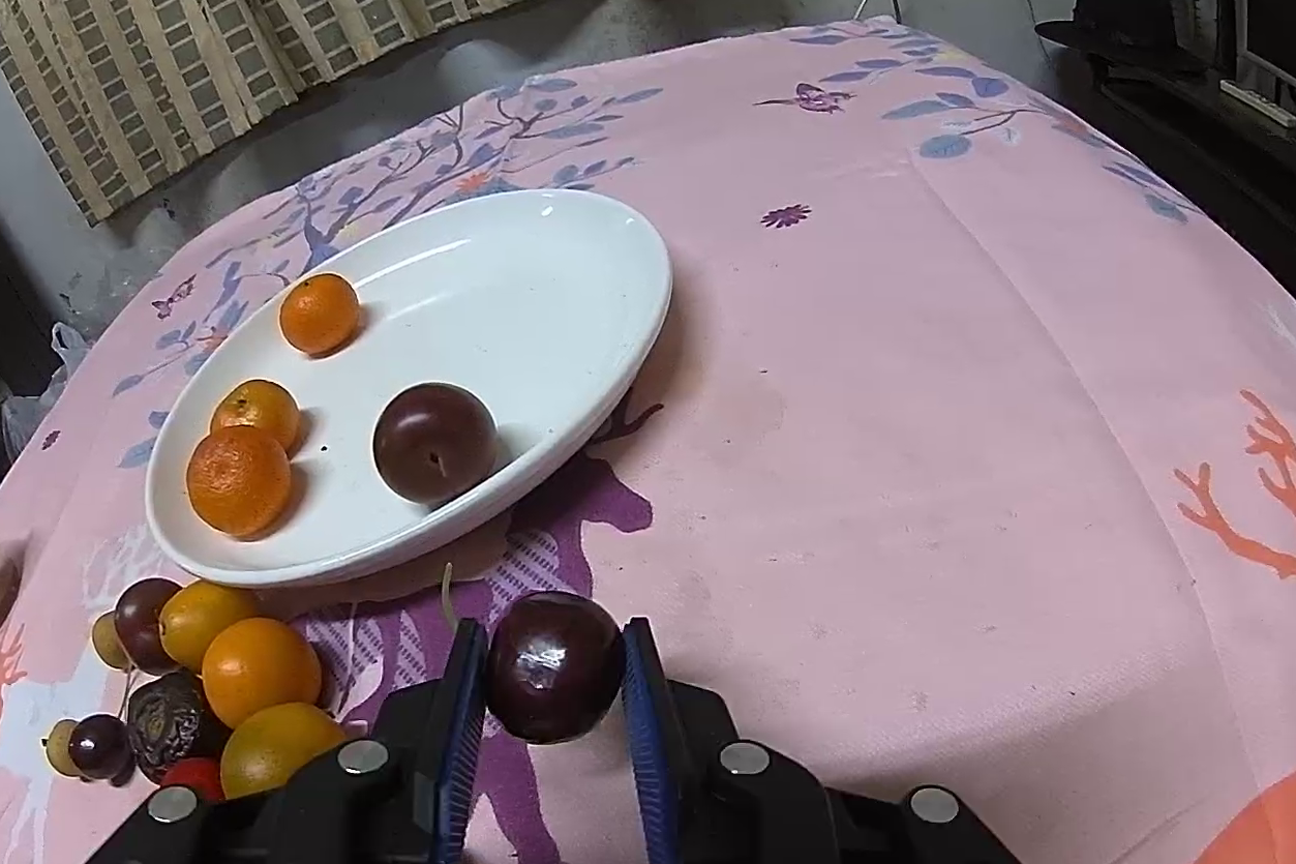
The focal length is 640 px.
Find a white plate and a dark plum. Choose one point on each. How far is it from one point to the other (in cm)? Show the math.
White plate: at (635, 353), depth ≈ 19.7 cm
Dark plum: at (552, 689), depth ≈ 10.8 cm
Difference across the image ≈ 8.1 cm
Depth difference = 19.7 - 10.8 = 8.9 cm
Straight-line distance = sqrt(difference across the image^2 + depth difference^2) = sqrt(8.1^2 + 8.9^2) = 12.0 cm
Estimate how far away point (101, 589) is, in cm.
27.5
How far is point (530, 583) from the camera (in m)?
0.19
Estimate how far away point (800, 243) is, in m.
0.26
